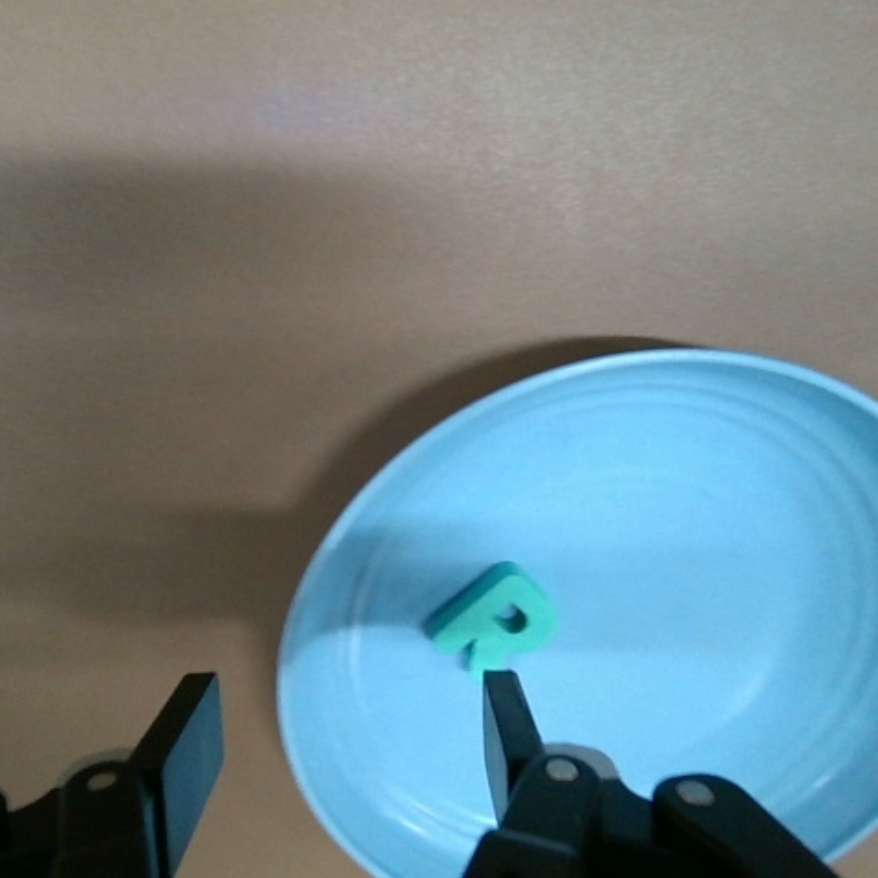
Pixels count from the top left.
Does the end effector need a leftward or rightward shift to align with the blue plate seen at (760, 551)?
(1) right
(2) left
1
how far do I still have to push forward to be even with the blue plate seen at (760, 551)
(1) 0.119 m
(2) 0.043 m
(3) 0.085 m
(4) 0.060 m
2
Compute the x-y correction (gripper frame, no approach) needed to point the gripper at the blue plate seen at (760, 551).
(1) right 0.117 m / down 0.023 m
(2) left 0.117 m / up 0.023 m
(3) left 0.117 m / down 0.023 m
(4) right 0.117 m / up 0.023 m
4
